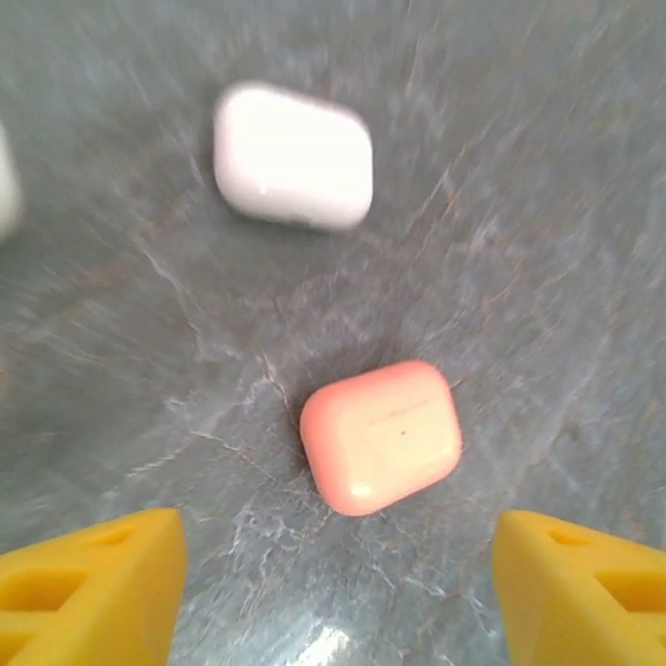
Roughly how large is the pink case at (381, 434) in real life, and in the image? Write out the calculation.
Physical size ≈ 4.4 cm
Edges: (362, 375), (403, 498)
Apparent size = √((403 − 362)² + (498 − 375)²) = 130 px
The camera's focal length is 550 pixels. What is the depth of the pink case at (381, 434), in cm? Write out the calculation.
Depth = focal length × physical size ÷ apparent size = 550 × 4.4 ÷ 130 = 18.6 cm
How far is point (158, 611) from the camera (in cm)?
7.9
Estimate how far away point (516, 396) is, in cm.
24.4
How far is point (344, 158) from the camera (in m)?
0.193
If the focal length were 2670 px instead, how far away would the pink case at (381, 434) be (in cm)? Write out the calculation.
Depth = focal length × physical size ÷ apparent size = 2670 × 4.4 ÷ 130 = 90.4 cm
